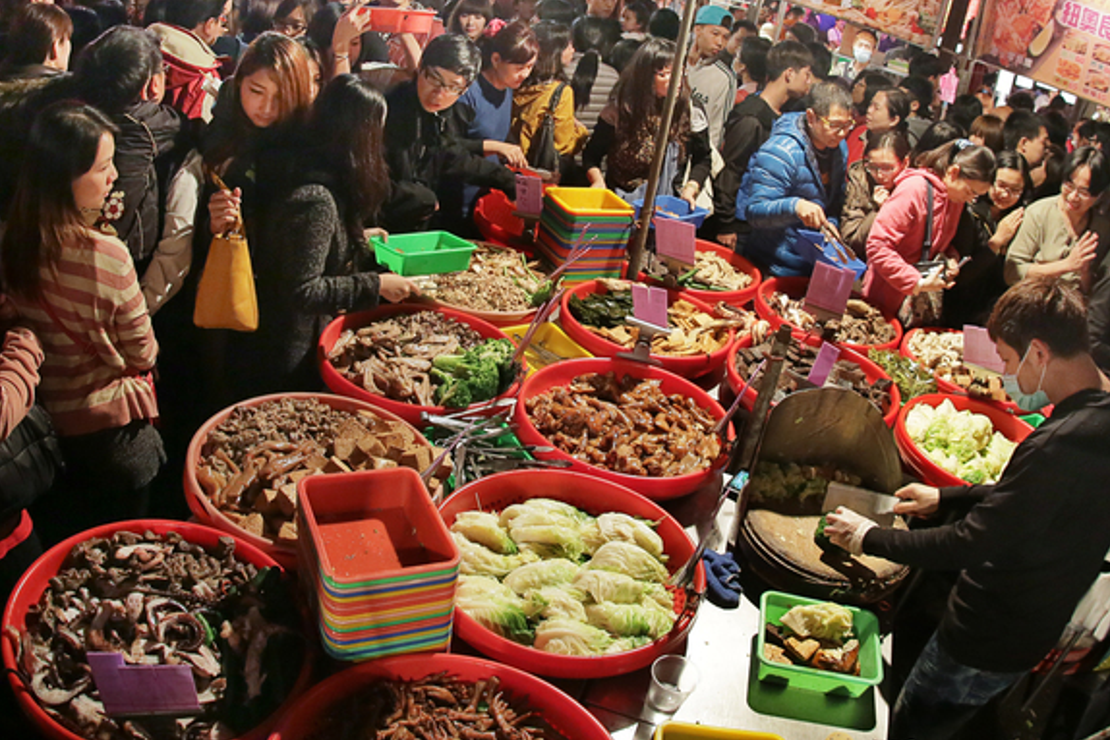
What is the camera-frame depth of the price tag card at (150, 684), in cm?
195.6
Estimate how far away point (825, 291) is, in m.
4.785
